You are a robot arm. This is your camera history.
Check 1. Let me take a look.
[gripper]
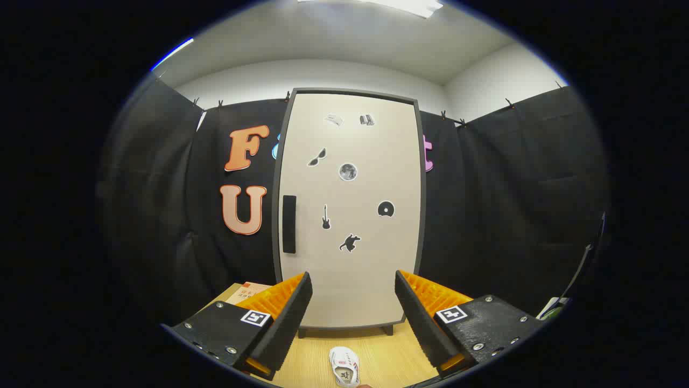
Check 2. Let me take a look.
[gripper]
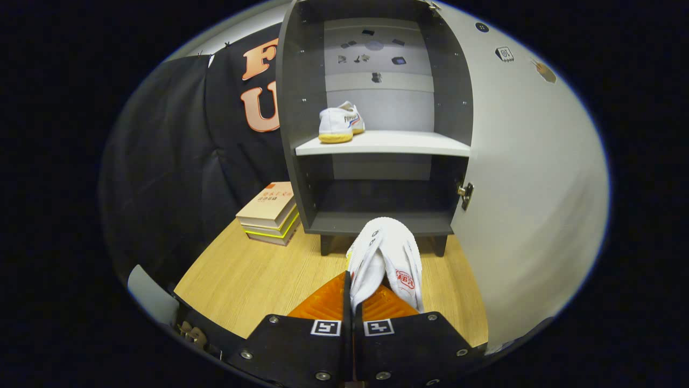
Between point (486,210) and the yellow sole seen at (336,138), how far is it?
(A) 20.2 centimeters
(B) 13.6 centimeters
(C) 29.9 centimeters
(C)
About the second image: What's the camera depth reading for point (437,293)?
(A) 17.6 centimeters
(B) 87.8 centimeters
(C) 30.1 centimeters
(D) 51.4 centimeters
(C)
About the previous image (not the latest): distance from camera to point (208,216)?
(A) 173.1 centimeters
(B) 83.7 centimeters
(B)
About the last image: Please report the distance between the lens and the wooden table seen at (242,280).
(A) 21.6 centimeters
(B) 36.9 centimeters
(B)
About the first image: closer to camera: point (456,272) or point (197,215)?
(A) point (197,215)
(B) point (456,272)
(A)
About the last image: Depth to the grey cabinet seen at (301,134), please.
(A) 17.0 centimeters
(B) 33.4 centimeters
(B)
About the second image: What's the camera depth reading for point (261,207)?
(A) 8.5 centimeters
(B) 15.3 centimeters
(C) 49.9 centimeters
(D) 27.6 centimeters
(C)
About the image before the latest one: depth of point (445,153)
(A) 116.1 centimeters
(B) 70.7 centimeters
(A)
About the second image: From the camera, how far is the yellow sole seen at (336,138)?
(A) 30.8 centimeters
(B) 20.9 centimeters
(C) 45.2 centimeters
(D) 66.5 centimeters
(A)
